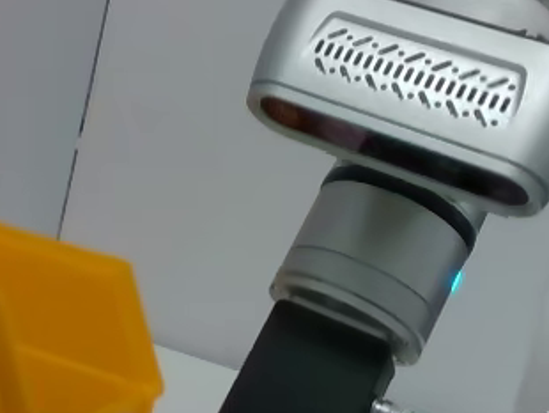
Range to the point at [89, 114]?
Answer:
36.3 in
distance camera the point at [330, 383]
Answer:
14.0 in
Looking at this photo, is the point at [39, 266] farther from the camera than the point at [371, 376]?
Answer:
Yep
what is distance of the point at [278, 188] to the camera
Answer:
34.3 in
Is the point at [181, 77] out past 60 in from the camera?
Answer:
Nope
What's the distance to the point at [156, 383] from the camera position?
Answer:
22.2 in
